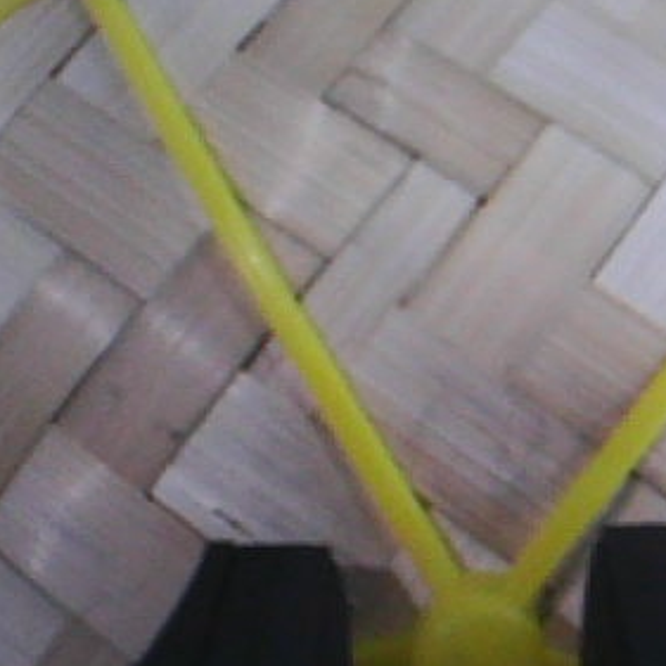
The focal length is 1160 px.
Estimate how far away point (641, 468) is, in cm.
13.2
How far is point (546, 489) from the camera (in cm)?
13.1
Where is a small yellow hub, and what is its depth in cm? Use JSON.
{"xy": [479, 650], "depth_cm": 12.1}
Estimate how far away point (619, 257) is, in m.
0.14
